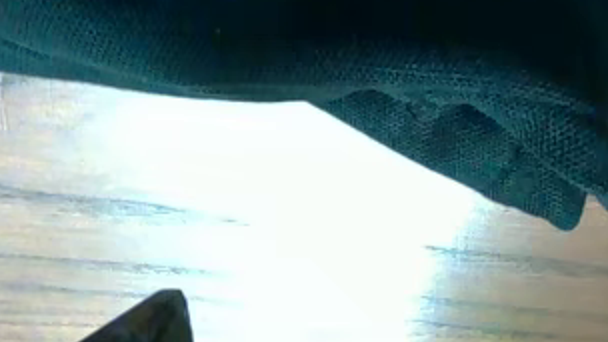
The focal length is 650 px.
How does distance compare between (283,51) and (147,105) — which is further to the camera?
(147,105)

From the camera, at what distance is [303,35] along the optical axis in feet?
0.320

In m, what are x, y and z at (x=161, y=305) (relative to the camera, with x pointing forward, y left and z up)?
(0.093, 0.018, -0.017)

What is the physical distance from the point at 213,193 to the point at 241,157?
13mm

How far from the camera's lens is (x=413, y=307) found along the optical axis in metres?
0.168

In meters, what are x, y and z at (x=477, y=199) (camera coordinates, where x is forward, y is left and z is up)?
(0.141, -0.038, -0.006)

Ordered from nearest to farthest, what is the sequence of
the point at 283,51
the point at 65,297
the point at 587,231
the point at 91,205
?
the point at 283,51 < the point at 587,231 < the point at 91,205 < the point at 65,297

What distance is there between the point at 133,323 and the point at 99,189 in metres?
0.079

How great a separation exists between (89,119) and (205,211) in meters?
0.032

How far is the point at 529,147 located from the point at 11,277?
14.6 cm

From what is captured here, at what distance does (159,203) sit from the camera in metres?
0.160

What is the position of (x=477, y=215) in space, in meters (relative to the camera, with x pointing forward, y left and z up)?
(0.144, -0.039, -0.010)

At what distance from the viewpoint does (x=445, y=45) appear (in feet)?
0.297

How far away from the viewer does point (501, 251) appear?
0.150 m

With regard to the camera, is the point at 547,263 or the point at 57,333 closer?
the point at 547,263

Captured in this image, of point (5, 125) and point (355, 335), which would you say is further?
point (355, 335)

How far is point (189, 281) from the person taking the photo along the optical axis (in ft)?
0.579

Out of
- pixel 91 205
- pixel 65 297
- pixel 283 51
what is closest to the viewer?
pixel 283 51

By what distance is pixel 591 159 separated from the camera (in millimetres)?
91

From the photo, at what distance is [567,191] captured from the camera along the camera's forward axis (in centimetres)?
11.2

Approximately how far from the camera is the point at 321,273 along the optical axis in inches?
6.54

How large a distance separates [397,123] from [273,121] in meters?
0.031

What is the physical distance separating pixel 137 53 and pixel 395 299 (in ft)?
0.311
